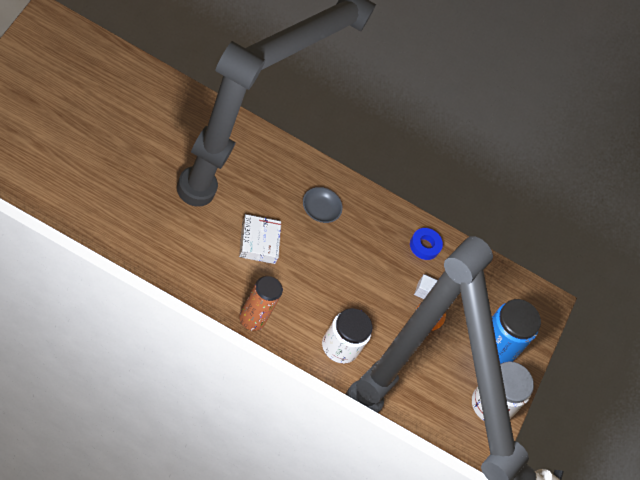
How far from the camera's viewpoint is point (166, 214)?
3.15 metres

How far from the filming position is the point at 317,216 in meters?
3.24

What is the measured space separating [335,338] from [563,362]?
137.1 cm

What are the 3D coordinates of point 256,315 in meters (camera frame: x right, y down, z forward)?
(-0.120, 0.142, 3.016)

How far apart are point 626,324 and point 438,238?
4.138 ft

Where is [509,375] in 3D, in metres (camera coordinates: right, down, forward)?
(0.361, 0.258, 3.050)

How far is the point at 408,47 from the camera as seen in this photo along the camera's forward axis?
15.219 feet

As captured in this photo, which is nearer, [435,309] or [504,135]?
[435,309]

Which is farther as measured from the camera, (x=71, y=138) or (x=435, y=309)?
(x=71, y=138)

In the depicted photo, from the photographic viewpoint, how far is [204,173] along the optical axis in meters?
3.10

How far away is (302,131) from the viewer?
4.38m

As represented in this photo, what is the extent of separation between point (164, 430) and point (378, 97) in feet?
5.78

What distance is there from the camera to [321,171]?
3304 mm

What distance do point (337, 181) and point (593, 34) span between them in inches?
72.12

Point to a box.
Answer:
[260, 239]

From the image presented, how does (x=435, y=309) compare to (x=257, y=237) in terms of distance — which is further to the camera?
(x=257, y=237)

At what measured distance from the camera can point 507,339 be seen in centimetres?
310.6

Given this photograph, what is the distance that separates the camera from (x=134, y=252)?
10.120 feet
